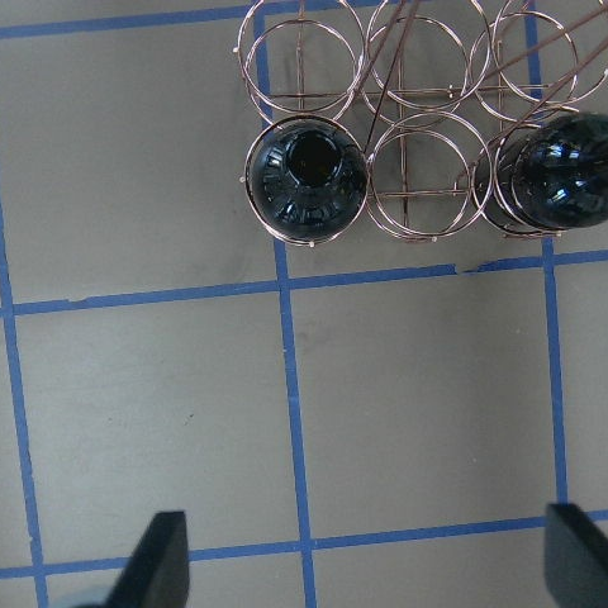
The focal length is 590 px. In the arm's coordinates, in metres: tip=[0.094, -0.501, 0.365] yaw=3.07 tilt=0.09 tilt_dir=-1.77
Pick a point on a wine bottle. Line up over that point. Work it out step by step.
Wine bottle: at (575, 171)
Where the gripper would land: (329, 365)
Offset right in the picture ≈ 0.142 m
Offset up in the picture ≈ 0.131 m
Picture right, in the arm's axes = (cos(yaw), sin(yaw)) = (cos(3.07), sin(3.07)) = (-0.997, 0.072)
Picture up, in the arm's axes = (-sin(yaw), cos(yaw)) = (-0.072, -0.997)
Move = offset right × picture right + offset up × picture up = 0.142 × (-0.997, 0.072) + 0.131 × (-0.072, -0.997) = (-0.151, -0.120) m
Target = tip + move = (0.094, -0.501) + (-0.151, -0.120) = (-0.057, -0.621) m
Length of the move = √((-0.151)² + (-0.120)²) = 0.193 m
Lined up already (within 0.02 m)? 0.193 ≥ 0.02, so no
